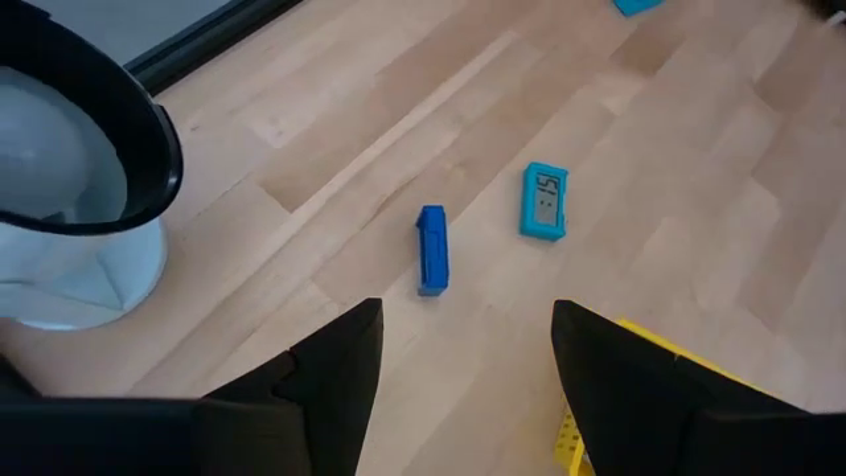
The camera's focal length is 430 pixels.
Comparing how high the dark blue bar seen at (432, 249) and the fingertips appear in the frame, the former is higher.
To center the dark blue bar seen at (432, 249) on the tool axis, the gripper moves 0.7cm to the left and 5.7cm down.
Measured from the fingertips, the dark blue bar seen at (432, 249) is 20.6cm away.
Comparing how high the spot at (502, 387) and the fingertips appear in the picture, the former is lower.
